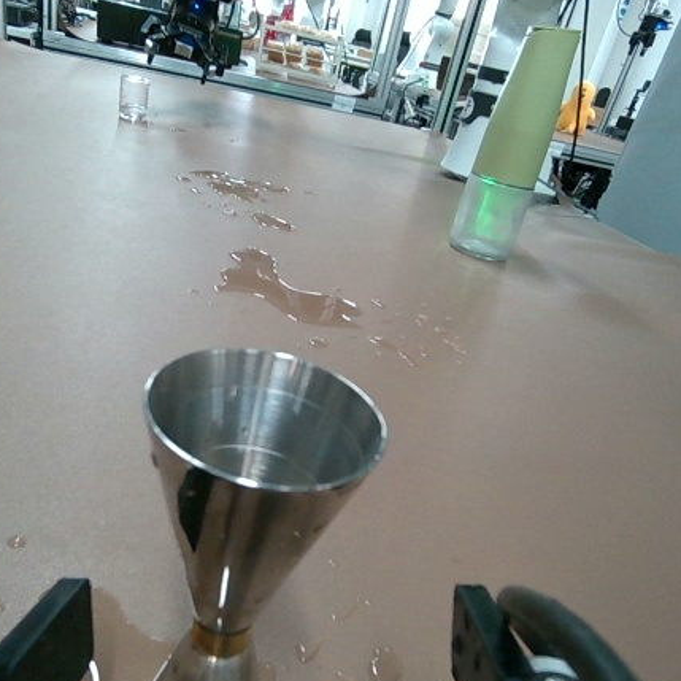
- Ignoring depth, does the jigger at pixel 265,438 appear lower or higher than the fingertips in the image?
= higher
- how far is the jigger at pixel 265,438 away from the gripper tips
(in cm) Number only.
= 5.2
